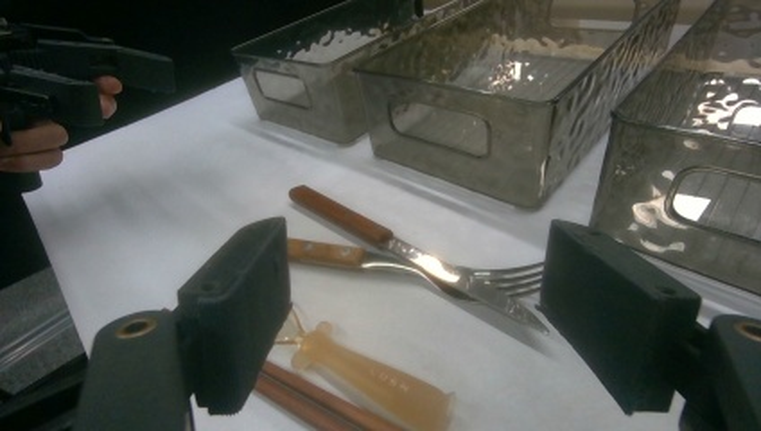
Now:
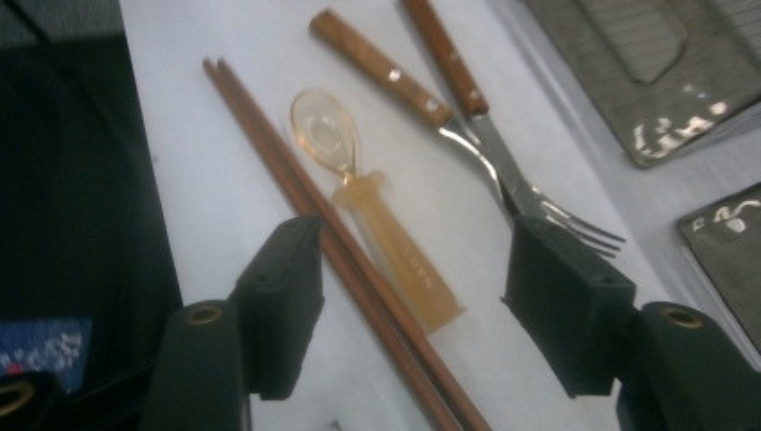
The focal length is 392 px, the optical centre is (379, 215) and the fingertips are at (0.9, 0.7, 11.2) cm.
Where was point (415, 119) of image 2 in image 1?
[337, 269]
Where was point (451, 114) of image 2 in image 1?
[364, 250]
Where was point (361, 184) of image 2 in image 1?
[312, 338]
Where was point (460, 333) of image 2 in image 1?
[464, 423]
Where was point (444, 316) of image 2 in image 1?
[436, 412]
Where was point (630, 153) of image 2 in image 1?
[520, 204]
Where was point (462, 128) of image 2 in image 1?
[378, 255]
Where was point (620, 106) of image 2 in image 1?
[492, 181]
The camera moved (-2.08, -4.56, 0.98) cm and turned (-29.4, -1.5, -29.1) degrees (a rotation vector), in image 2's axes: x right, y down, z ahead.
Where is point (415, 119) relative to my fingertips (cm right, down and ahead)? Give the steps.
Match in image 1: (337, 269)
Lens distortion: small
With the camera's turn undone = (337, 269) rotated by (29.4, 1.5, 29.1) degrees = (375, 42)
Disparity in y = 42 - 119 = -77 px
Pixels from centre = 42 - 215 = -173 px
Depth = (focal length * move down - pixels from centre * move ahead) / disparity = (392 * (-4.56) - (-173) * 0.98) / (-77) = (-1787.52 - (-169.54)) / (-77) = -1617.98 / (-77) = 21.0 cm
Right of the camera = (x - centre x) * depth / focal length = (415 - 379) * 21.0 / 392 = 1.9 cm
Down from the camera = (y - centre y) * depth / focal length = (119 - 215) * 21.0 / 392 = -5.1 cm
From the fingertips = (right, down, depth) - fingertips = (1.9, -5.1, 21.0) - (0.9, 0.7, 11.2) = (1.0, -5.8, 9.8) cm
Is that point where the fingertips would close? no
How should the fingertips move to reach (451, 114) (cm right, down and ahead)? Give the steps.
Match in image 1: (364, 250)
Lens distortion: small
With the camera's turn undone = (364, 250) rotated by (29.4, 1.5, 29.1) degrees = (411, 37)
Disparity in y = 37 - 114 = -77 px
Pixels from centre = 37 - 215 = -178 px
Depth = (focal length * move down - pixels from centre * move ahead) / disparity = (392 * (-4.56) - (-178) * 0.98) / (-77) = (-1787.52 - (-174.44)) / (-77) = -1613.08 / (-77) = 20.9 cm
Right of the camera = (x - centre x) * depth / focal length = (451 - 379) * 20.9 / 392 = 3.8 cm
Down from the camera = (y - centre y) * depth / focal length = (114 - 215) * 20.9 / 392 = -5.4 cm
From the fingertips = (right, down, depth) - fingertips = (3.8, -5.4, 20.9) - (0.9, 0.7, 11.2) = (2.9, -6.1, 9.7) cm
Is that point where the fingertips would close? no
